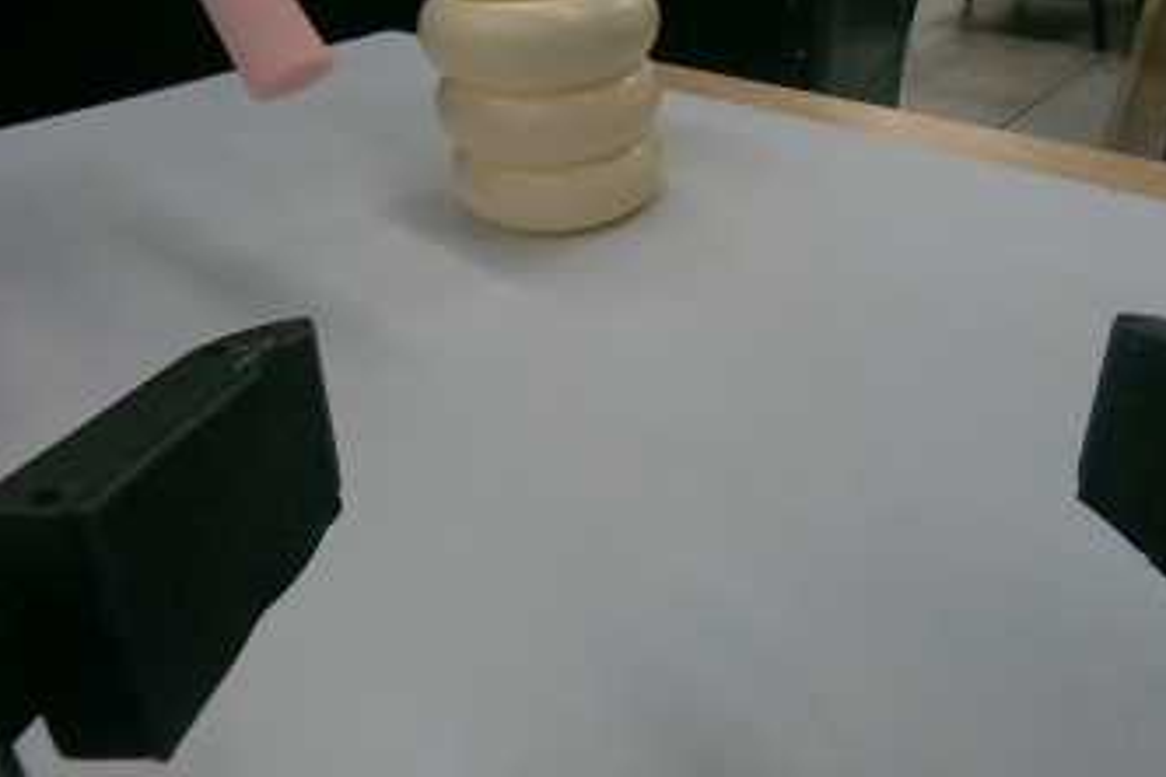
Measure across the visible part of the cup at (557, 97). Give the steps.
Physical size ≈ 9.8 cm
Edges: (437, 100), (661, 95)
Size in the image = √((661 - 437)² + (100 - 95)²) = 224 px
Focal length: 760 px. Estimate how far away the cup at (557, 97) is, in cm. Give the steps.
Depth = focal length × physical size / size in the image = 760 × 9.8 / 224 = 33.3 cm
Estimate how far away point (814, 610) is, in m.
0.185
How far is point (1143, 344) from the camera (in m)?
0.082
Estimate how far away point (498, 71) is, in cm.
30.1
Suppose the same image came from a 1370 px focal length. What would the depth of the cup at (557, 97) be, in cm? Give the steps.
Depth = focal length × physical size / size in the image = 1370 × 9.8 / 224 = 59.9 cm
